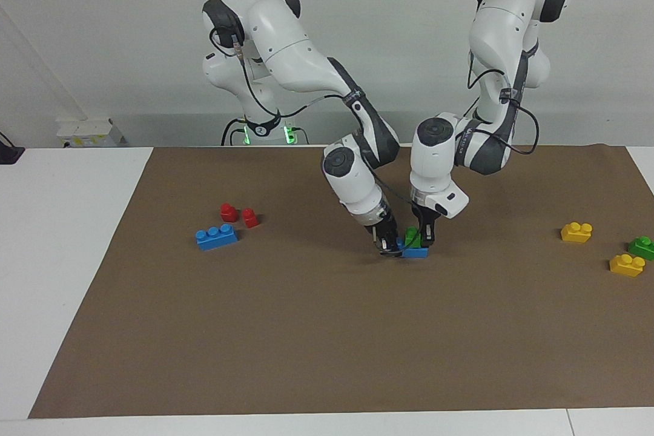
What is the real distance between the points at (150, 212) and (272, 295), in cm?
46.7
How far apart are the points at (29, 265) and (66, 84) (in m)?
1.152
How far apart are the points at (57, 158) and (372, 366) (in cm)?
118.4
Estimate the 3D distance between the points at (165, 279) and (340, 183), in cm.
56.1
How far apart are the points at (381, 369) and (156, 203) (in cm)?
80.5
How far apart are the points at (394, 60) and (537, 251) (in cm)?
110.7
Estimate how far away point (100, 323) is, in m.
0.879
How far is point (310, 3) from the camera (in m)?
1.466
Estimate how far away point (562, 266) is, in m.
0.991
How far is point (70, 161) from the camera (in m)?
1.172
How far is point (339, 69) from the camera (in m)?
0.780
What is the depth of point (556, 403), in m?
0.791
